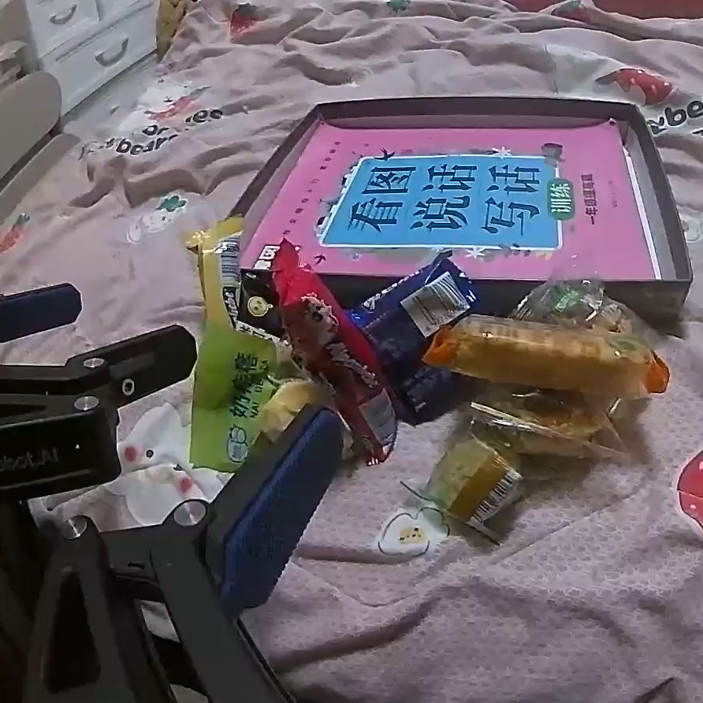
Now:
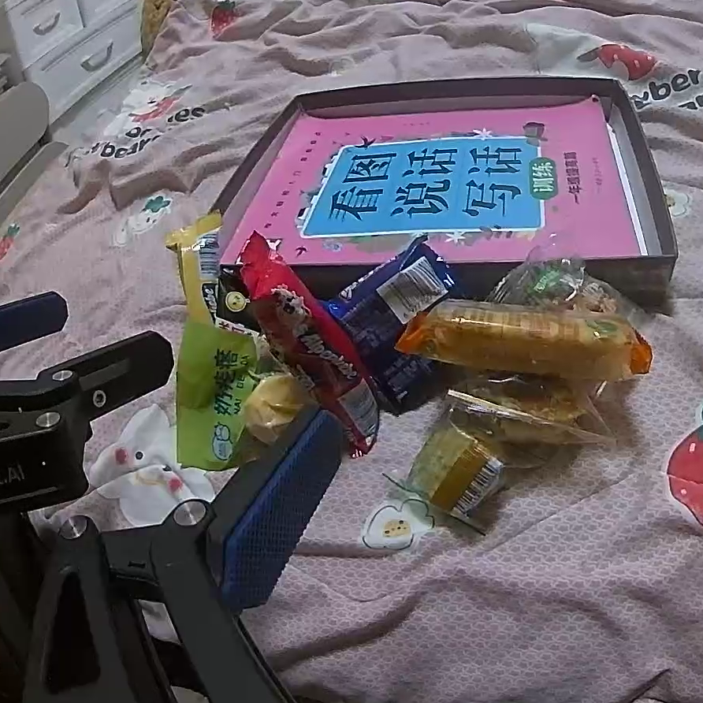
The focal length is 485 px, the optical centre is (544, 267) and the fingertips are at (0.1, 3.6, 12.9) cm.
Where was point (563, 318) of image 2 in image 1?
[584, 336]
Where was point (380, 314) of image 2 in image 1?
[401, 325]
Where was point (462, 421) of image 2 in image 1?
[482, 433]
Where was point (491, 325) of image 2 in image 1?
[516, 342]
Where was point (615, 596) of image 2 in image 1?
[625, 605]
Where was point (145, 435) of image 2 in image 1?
[156, 434]
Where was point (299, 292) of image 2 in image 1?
[327, 301]
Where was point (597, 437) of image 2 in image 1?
[612, 452]
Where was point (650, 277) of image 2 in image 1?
[664, 300]
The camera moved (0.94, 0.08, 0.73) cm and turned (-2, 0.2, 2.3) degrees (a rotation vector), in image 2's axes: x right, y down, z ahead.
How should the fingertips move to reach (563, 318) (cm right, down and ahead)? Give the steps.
Match in image 1: (584, 336)
Lens distortion: small
Without the rotation = (584, 336) rotated by (2, -0.2, -2.3) degrees = (585, 317)
Parallax in x = 585 − 563 = 22 px
Pixels from centre = 585 − 544 = 41 px
Depth = (focal length × move right − pixels from centre × move ahead) / parallax = (485 × 0.94 − 41 × 0.73) / 22 = (455.9 − 29.93) / 22 = 425.97 / 22 = 19.4 cm
Right of the camera = (x − centre x) × depth / focal length = (563 − 544) × 19.4 / 485 = 0.8 cm
Down from the camera = (y − centre y) × depth / focal length = (318 − 267) × 19.4 / 485 = 2.0 cm
From the fingertips = (right, down, depth) − fingertips = (0.8, 2.0, 19.4) − (0.1, 3.6, 12.9) = (0.7, -1.6, 6.5) cm
Between the fingers? no
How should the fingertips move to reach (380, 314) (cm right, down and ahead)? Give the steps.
Match in image 1: (401, 325)
Lens distortion: too large to triangulate
Depth by eye ≈ 21.7 cm
Right of the camera ≈ -7.7 cm
Down from the camera ≈ 2.2 cm
From the fingertips = (right, down, depth) − fingertips = (-7.7, 2.2, 21.7) − (0.1, 3.6, 12.9) = (-7.8, -1.4, 8.8) cm
Between the fingers? no
